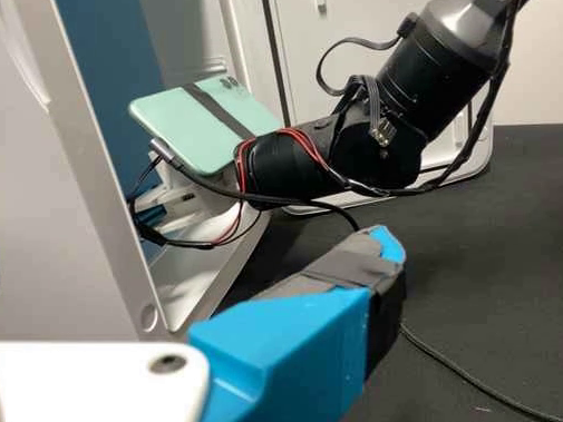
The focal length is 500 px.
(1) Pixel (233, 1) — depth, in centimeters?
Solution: It's roughly 48.2 cm from the lens.
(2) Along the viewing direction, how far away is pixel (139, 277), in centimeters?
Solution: I'd say 35.2 cm.
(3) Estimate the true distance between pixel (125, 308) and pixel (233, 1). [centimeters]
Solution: Best guess: 30.8 cm.
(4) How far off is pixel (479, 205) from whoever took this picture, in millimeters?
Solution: Roughly 530 mm from the viewpoint.
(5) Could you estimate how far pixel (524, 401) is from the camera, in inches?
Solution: That's 12.1 in.
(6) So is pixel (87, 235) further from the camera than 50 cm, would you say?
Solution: No.
